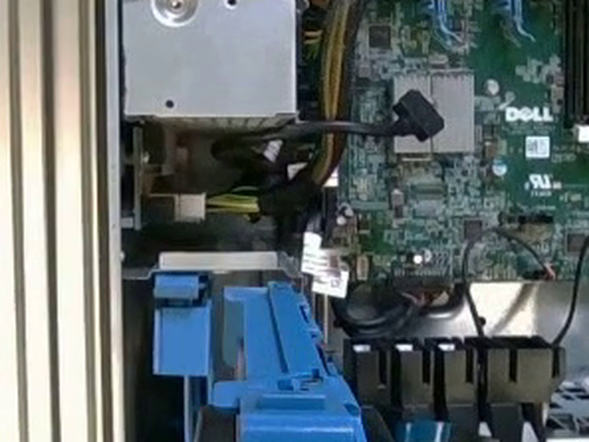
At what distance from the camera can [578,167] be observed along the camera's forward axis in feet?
1.477

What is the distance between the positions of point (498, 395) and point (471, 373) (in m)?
0.017

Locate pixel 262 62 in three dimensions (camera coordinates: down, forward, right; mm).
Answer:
(-57, 282, -12)

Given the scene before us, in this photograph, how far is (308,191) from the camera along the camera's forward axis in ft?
1.202

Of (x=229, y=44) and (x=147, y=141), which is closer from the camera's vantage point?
(x=229, y=44)

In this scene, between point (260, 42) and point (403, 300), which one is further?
point (403, 300)

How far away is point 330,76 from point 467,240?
0.145 meters

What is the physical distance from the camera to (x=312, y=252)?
37.8 cm

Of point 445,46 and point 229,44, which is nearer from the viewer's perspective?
point 229,44

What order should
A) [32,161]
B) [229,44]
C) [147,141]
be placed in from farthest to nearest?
[32,161], [147,141], [229,44]

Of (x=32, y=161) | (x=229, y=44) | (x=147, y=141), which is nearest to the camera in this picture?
(x=229, y=44)

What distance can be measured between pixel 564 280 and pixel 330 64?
0.657 ft

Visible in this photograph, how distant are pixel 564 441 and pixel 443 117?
17.4 cm

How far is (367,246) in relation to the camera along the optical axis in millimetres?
442

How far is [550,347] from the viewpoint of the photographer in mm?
378

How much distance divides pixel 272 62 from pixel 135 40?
50mm

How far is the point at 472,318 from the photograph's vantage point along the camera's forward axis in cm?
42.2

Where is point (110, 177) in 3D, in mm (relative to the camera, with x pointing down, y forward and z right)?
(-16, 273, -66)

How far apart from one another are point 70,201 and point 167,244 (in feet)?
0.456

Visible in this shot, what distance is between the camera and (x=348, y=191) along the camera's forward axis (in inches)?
17.26

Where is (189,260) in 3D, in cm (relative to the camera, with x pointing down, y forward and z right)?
(1.5, 29.3, -4.0)

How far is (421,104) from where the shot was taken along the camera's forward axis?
1.250ft

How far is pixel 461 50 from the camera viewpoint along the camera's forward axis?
0.439m
